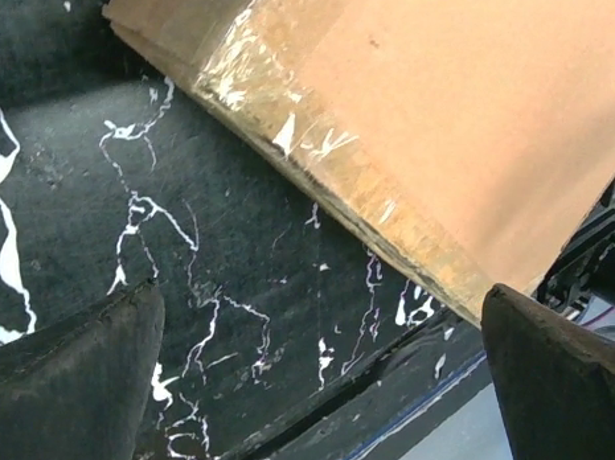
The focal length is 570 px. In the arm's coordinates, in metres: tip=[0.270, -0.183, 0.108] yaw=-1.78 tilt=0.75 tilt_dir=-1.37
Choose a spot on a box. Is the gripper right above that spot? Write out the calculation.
Box: pixel (419, 42)
Where the gripper would land: (159, 163)
Gap right in the image: about 0.060 m
Gap up in the image: about 0.048 m
Image right, in the arm's axes = (cos(yaw), sin(yaw)) = (cos(-1.78), sin(-1.78)) = (-0.208, -0.978)
Image up, in the arm's axes = (-sin(yaw), cos(yaw)) = (0.978, -0.208)
Move = gap right * image right + gap up * image up = 0.060 * (-0.208, -0.978) + 0.048 * (0.978, -0.208) = (0.034, -0.069) m
Goal = tip + move = (0.270, -0.183) + (0.034, -0.069) = (0.304, -0.252) m
Distance to move = sqrt(0.034^2 + (-0.069)^2) = 0.077 m
Lined up (within 0.02 m)? 0.077 >= 0.02, so no
